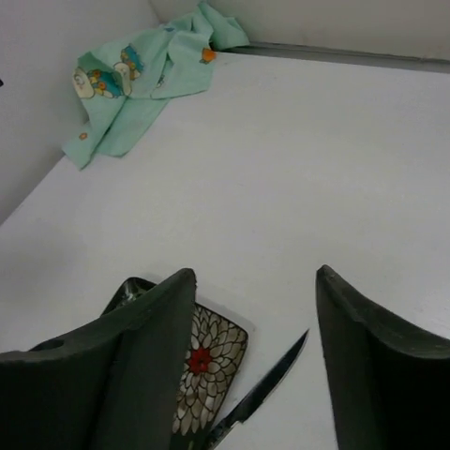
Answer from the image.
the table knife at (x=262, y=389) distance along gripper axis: 3.2 cm
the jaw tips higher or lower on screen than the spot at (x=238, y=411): higher
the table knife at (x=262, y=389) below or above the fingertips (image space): below
